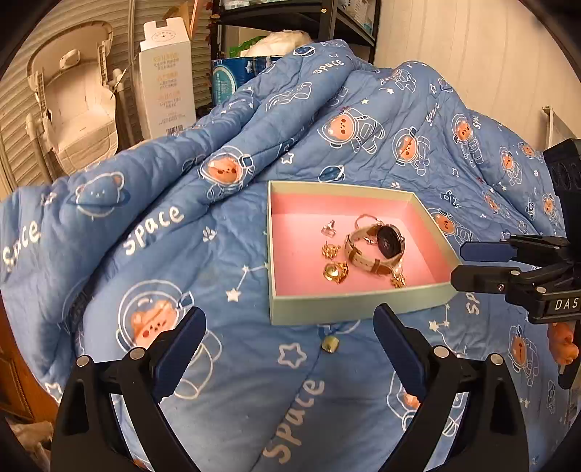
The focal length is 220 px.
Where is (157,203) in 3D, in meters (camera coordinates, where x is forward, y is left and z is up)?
(0.219, 0.152, 0.047)

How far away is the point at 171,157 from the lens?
21.1 cm

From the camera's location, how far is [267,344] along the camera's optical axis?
0.533 ft

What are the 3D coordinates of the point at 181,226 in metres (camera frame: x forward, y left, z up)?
(0.215, 0.116, 0.019)

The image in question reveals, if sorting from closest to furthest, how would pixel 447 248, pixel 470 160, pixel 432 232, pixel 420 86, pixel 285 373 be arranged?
pixel 285 373 → pixel 447 248 → pixel 432 232 → pixel 420 86 → pixel 470 160

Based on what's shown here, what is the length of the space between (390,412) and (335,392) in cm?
5.2

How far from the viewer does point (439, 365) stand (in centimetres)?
5.7

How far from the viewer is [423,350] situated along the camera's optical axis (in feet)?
0.22

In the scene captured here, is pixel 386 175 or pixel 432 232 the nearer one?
pixel 432 232

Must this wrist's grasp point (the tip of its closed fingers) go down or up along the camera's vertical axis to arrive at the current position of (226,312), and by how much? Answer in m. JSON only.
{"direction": "down", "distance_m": 0.022}

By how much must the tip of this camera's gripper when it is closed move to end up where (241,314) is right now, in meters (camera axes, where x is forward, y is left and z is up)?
(0.045, 0.041, -0.024)

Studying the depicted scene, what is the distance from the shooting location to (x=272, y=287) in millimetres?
152

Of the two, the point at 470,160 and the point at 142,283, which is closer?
the point at 142,283

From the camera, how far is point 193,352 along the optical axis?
3.51 inches

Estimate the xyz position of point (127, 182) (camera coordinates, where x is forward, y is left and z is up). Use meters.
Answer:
(0.168, 0.158, 0.060)

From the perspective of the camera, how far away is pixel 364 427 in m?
0.12

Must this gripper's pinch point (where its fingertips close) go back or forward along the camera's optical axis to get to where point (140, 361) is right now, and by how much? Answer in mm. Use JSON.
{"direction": "back", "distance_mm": 71}

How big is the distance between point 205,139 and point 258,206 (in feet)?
0.39

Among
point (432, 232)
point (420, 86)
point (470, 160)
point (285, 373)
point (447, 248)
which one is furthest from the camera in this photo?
point (470, 160)

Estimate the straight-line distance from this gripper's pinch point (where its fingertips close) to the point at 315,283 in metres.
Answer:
0.09

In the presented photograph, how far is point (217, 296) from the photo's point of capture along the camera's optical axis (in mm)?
184

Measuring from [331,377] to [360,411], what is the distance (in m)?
0.04

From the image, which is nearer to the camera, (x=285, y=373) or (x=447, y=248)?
(x=285, y=373)

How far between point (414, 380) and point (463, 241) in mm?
320

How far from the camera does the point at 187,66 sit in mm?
326

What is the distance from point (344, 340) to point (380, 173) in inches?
11.93

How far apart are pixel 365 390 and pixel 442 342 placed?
3.98 inches
